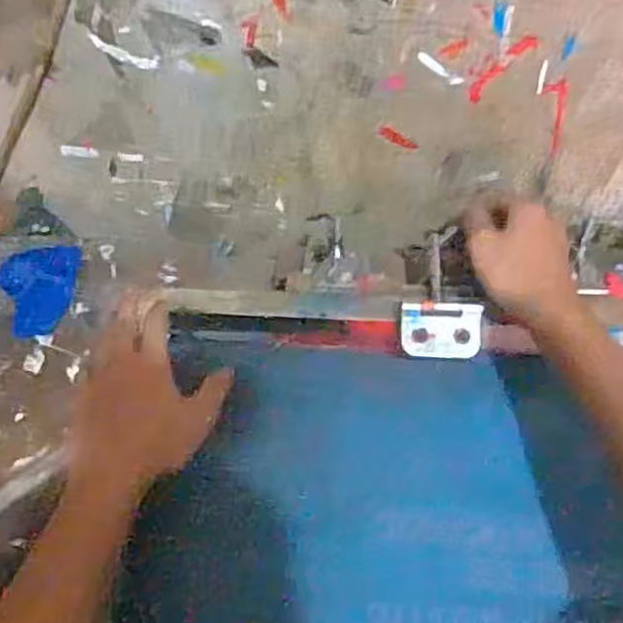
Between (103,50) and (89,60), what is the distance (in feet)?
0.058

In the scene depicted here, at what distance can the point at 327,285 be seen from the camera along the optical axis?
60.7 cm

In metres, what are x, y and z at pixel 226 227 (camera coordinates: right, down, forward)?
(-0.084, -0.083, 0.734)

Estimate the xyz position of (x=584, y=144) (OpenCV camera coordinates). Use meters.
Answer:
(0.227, -0.139, 0.631)

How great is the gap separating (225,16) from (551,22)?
242mm

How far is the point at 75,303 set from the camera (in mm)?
644

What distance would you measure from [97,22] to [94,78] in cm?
5.5

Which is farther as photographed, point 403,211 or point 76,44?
point 403,211

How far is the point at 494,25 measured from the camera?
56.1cm

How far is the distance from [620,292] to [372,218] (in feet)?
0.743

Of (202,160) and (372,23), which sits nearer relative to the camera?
(372,23)

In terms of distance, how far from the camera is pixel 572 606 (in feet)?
1.508

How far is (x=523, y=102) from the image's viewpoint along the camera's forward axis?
606 mm

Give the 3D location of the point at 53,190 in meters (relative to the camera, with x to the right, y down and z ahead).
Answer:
(-0.250, -0.117, 0.710)

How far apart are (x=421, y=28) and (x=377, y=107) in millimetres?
75

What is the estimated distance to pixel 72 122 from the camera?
26.16 inches

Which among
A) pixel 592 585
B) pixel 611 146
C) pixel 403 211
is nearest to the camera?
pixel 592 585

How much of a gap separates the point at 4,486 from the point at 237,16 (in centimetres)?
39.5

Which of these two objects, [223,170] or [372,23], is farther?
[223,170]

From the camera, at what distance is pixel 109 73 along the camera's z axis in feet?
2.052

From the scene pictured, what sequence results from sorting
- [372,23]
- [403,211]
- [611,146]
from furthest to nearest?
1. [403,211]
2. [611,146]
3. [372,23]

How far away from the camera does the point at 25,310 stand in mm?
639

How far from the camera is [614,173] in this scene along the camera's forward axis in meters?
0.655
